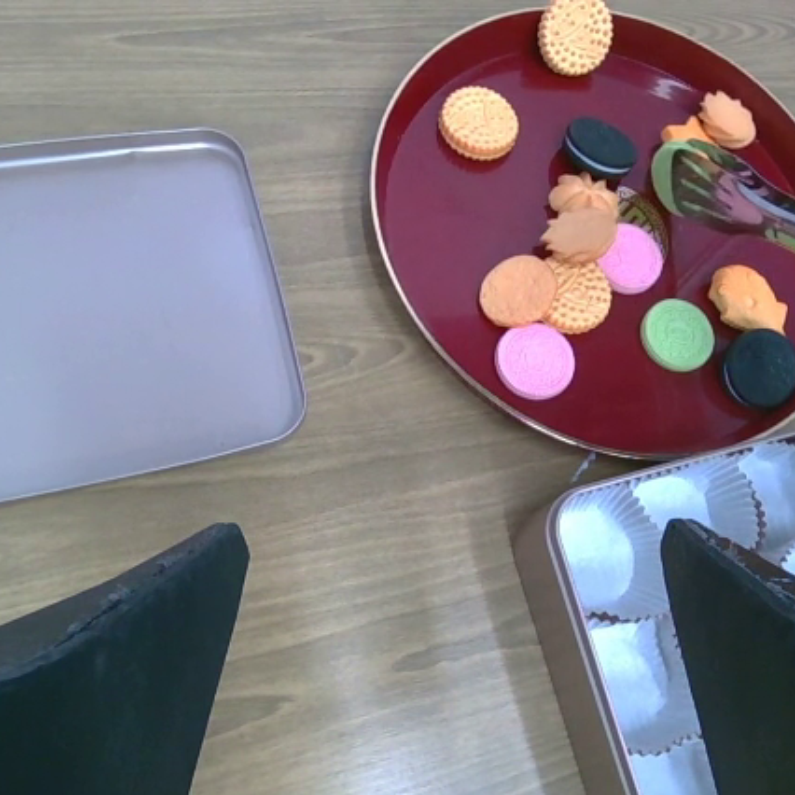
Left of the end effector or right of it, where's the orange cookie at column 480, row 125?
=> right
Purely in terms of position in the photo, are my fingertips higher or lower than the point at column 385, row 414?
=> lower
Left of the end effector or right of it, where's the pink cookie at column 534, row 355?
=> right
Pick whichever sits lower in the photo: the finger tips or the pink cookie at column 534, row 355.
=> the finger tips
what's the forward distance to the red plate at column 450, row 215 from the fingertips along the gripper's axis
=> 291 mm
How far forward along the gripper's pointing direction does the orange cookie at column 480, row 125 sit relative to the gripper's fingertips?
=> 341 mm
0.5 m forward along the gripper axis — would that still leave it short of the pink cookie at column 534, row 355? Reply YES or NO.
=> NO
